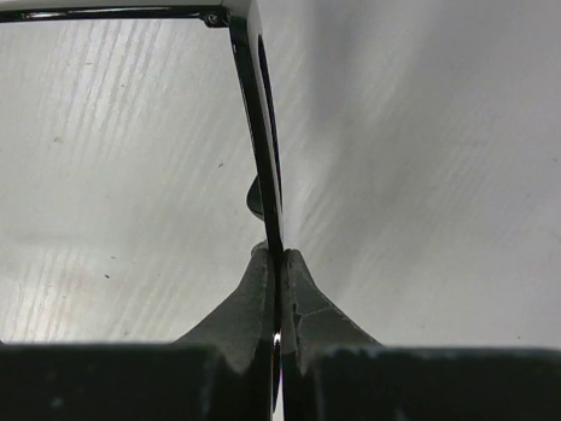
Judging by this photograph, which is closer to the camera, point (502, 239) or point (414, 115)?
point (414, 115)

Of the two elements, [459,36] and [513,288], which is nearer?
[459,36]

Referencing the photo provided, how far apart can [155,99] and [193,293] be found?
95mm

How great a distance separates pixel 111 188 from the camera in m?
0.208

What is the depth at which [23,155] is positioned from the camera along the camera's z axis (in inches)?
7.99

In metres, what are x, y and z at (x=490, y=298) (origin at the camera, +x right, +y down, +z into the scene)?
(0.100, 0.042, 0.222)

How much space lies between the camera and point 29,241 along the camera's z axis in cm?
22.2

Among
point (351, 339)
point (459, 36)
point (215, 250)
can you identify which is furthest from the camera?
point (215, 250)

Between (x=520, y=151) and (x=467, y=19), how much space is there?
0.191ft

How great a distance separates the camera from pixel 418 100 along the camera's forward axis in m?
0.184

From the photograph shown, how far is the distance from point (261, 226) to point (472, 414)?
182 mm

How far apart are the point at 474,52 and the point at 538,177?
0.061m

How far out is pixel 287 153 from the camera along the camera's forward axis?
196 mm

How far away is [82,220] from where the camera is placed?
215 mm

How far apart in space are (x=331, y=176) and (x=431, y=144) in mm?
43

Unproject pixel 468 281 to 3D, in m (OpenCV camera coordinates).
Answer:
(0.088, 0.033, 0.219)

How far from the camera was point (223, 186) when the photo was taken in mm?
204

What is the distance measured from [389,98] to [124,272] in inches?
5.69

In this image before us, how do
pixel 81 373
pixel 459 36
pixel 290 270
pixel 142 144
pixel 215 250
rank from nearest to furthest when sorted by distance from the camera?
1. pixel 81 373
2. pixel 290 270
3. pixel 459 36
4. pixel 142 144
5. pixel 215 250

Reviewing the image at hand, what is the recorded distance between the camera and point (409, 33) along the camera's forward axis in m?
0.173

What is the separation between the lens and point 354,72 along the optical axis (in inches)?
7.10

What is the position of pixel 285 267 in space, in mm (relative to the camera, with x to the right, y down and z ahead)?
(1, 15, 125)

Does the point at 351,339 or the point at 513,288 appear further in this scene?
the point at 513,288
